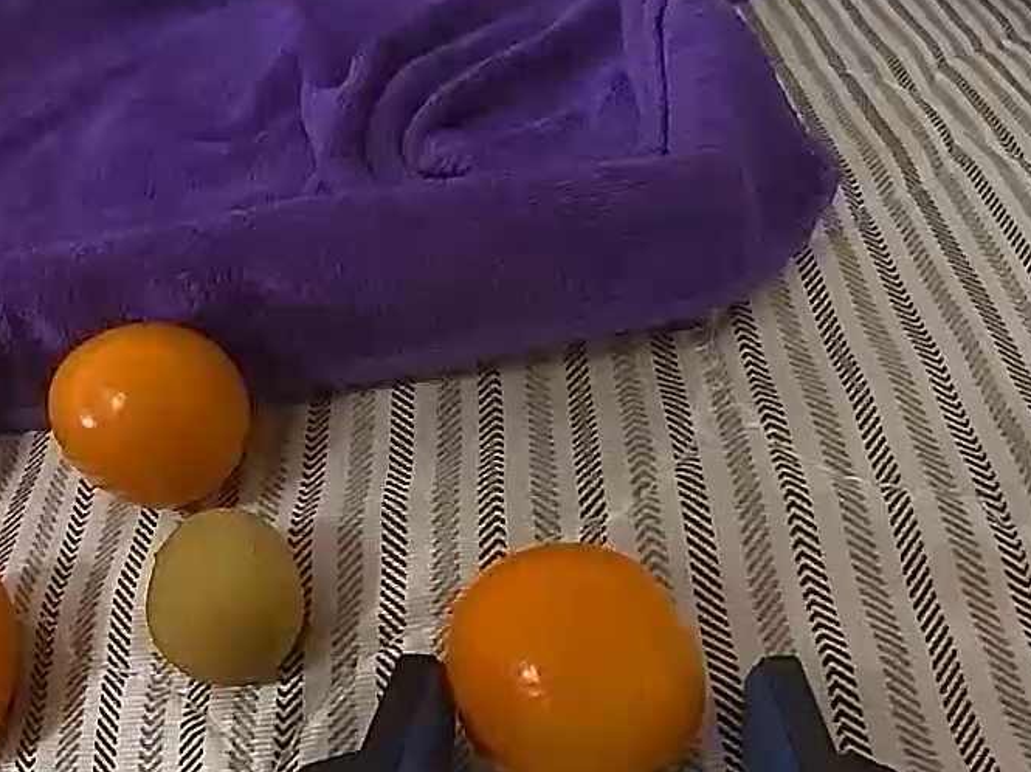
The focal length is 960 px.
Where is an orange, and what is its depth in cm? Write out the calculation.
Pixel: (574, 662)
Edge pixels: (475, 743), (670, 598)
Apparent size = √((670 - 475)² + (743 - 598)²) = 243 px
Real size ≈ 2.9 cm
Distance from the camera = focal length × real size / apparent size = 960 × 2.9 / 243 = 11.5 cm
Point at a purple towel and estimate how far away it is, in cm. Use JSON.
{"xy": [410, 124], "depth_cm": 21.1}
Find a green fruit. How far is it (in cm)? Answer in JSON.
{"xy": [220, 586], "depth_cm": 12.5}
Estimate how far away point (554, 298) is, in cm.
15.7
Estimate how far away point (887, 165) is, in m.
0.205
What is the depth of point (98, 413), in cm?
14.2
